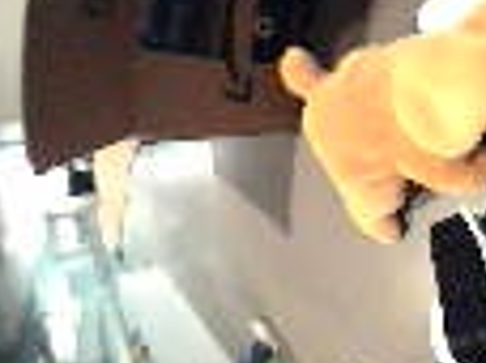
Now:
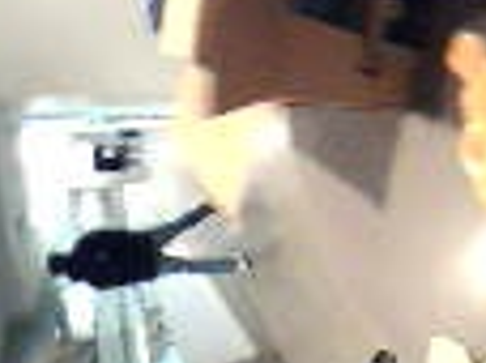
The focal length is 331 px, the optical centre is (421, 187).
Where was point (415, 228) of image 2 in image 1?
[315, 256]
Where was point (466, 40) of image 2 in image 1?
[293, 56]
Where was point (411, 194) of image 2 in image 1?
[309, 220]
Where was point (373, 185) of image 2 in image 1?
[278, 211]
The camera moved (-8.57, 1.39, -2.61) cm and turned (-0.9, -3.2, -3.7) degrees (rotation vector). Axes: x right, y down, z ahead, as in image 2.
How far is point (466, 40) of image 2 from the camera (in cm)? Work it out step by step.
Match in image 1: (293, 56)
Lens distortion: too large to triangulate
Depth ~ 19.8 cm
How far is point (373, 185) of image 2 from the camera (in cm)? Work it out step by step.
Match in image 1: (278, 211)
Lens distortion: too large to triangulate
Depth ~ 38.4 cm
